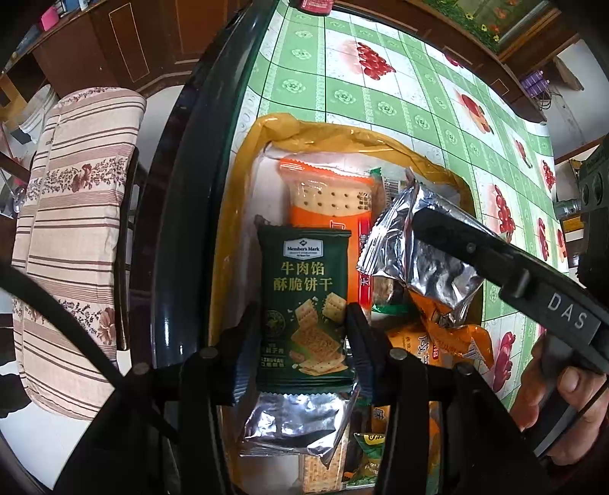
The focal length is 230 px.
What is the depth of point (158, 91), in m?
0.871
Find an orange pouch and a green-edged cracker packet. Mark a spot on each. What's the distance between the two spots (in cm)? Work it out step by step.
Orange pouch: pixel (324, 198), depth ~ 14.4 cm
Green-edged cracker packet: pixel (303, 356), depth ~ 11.0 cm
Difference in the image plane ~ 8.7 cm
Depth difference = 14.4 - 11.0 = 3.4 cm
Total distance = sqrt(difference in the image plane**2 + depth difference**2) = sqrt(8.7**2 + 3.4**2) = 9.3 cm
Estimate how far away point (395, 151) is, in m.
0.149
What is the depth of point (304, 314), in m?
0.115
